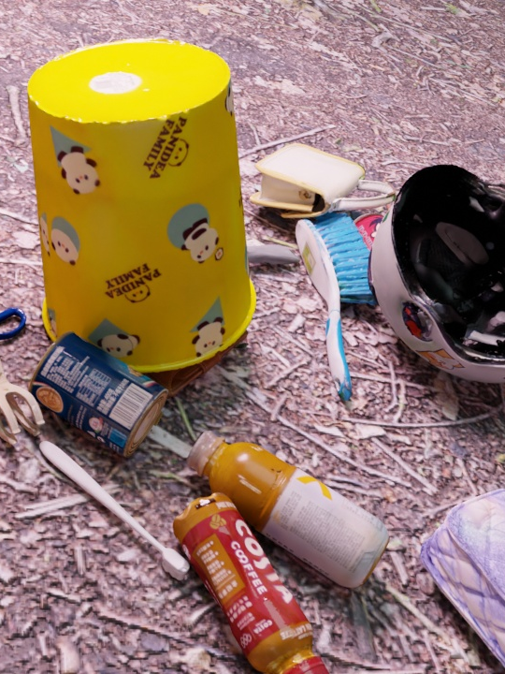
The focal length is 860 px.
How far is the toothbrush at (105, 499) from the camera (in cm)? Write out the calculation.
Opposite edges: (38, 443), (186, 574)
Physical size parallel to the image plane ≈ 17.3 cm
Apparent size = √((186 - 38)² + (574 - 443)²) = 198 px
Distance from the camera = focal length · physical size / apparent size = 860 · 17.3 / 198 = 75.1 cm
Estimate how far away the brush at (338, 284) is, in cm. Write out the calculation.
Opposite edges: (302, 219), (350, 399)
Physical size parallel to the image plane ≈ 22.9 cm
Apparent size = √((350 - 302)² + (399 - 219)²) = 186 px
Distance from the camera = focal length · physical size / apparent size = 860 · 22.9 / 186 = 105.9 cm
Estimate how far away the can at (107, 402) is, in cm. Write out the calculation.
Opposite edges: (45, 354), (155, 424)
Physical size parallel to the image plane ≈ 12.2 cm
Apparent size = √((155 - 45)² + (424 - 354)²) = 130 px
Distance from the camera = focal length · physical size / apparent size = 860 · 12.2 / 130 = 80.7 cm
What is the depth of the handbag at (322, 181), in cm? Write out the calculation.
Opposite edges: (260, 159), (386, 205)
Physical size parallel to the image plane ≈ 18.5 cm
Apparent size = √((386 - 260)² + (205 - 159)²) = 134 px
Distance from the camera = focal length · physical size / apparent size = 860 · 18.5 / 134 = 118.7 cm
